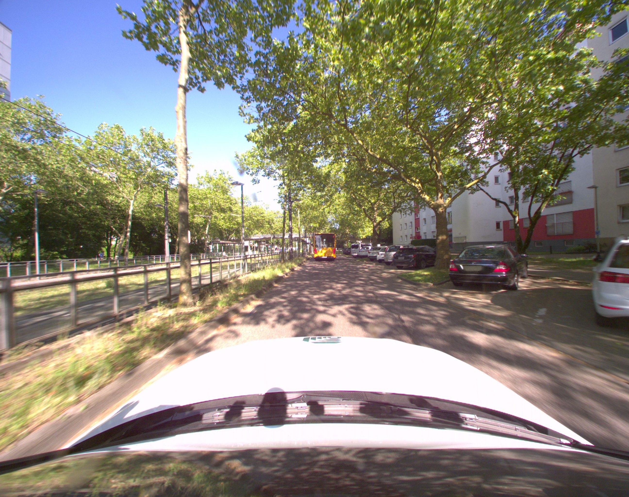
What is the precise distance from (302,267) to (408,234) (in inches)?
1613

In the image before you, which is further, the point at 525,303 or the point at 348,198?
the point at 348,198

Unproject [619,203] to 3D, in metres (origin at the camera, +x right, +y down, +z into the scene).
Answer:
(23.12, -3.34, 18.10)

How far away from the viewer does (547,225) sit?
76.6 feet

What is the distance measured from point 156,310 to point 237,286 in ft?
10.7

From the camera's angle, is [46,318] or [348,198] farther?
[348,198]

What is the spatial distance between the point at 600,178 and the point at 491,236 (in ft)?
33.3

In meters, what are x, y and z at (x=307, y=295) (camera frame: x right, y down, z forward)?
(-0.37, 1.52, 7.45)

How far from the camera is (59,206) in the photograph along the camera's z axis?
107ft

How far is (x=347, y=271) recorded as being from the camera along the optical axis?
14880 millimetres

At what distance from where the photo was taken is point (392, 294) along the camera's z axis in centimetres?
752

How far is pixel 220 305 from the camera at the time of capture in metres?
5.57

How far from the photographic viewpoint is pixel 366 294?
24.7 ft

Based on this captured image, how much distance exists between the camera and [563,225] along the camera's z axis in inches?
868

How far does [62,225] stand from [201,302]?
4138cm

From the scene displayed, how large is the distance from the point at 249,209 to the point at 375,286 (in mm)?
37242

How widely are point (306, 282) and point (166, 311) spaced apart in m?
5.89

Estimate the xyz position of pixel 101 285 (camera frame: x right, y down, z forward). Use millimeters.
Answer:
(-10084, 1746, 10894)

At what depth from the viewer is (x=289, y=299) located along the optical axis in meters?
7.06

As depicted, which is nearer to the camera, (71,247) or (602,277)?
(602,277)

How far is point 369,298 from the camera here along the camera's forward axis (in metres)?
6.95

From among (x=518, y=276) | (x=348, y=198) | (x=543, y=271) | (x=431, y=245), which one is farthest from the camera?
(x=348, y=198)

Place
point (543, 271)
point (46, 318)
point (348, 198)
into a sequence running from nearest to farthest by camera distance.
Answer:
point (46, 318), point (543, 271), point (348, 198)
